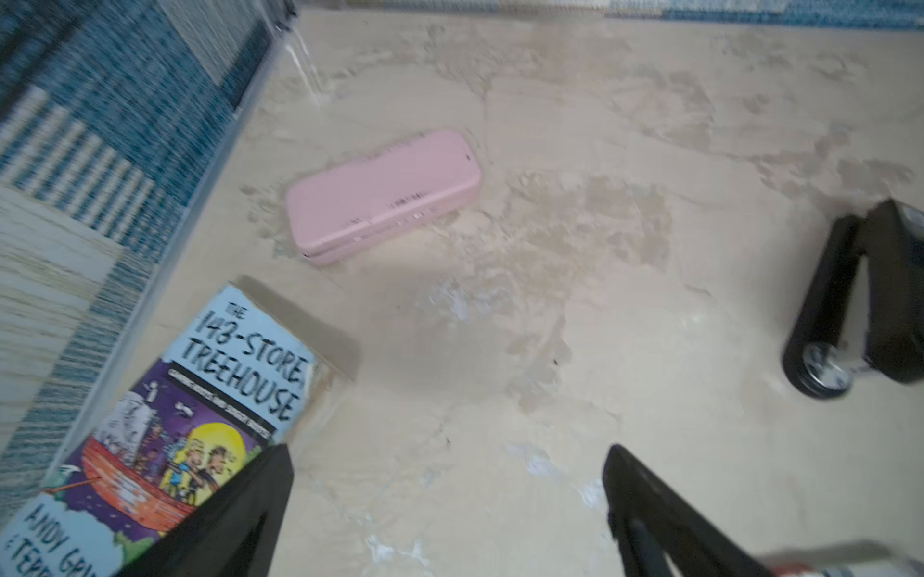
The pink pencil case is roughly 7cm across.
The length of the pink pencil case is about 16cm.
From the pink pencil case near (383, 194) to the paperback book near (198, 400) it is 19cm.
